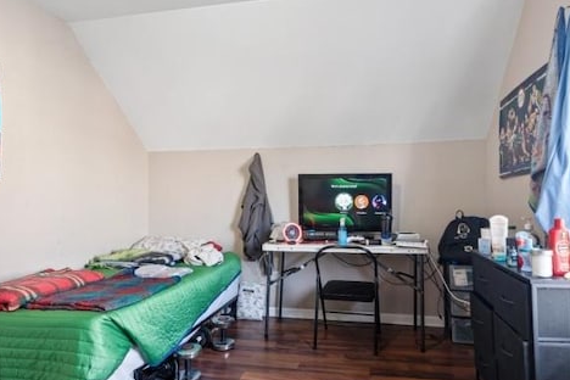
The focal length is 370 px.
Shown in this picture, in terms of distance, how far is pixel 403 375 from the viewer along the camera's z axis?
2334 mm

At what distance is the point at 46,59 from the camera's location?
2.85 m

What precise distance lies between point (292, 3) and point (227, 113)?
3.99ft

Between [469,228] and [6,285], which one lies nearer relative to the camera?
[6,285]

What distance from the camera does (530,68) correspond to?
7.50 ft

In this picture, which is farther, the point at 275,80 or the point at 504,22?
the point at 275,80

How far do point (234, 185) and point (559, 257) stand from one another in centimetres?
287

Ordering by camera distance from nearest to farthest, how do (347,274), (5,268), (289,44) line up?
(5,268)
(289,44)
(347,274)

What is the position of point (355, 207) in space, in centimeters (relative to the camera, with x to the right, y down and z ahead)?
(64, 16, 336)

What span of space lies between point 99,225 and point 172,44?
5.47ft

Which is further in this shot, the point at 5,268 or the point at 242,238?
the point at 242,238

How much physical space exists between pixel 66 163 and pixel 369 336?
2804mm

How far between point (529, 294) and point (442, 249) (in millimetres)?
1602

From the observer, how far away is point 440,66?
2892mm

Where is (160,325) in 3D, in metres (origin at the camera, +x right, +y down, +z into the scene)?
(-0.71, 0.77, 2.12)

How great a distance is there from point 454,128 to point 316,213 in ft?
4.75

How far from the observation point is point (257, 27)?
113 inches

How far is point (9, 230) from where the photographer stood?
250cm

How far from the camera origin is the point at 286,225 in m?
3.31

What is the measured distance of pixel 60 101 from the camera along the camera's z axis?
2.96m

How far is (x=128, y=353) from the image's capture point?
1914 millimetres

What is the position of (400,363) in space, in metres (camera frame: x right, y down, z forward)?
(0.80, 1.21, 2.51)

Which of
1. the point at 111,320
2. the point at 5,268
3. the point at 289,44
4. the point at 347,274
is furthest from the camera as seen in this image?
the point at 347,274
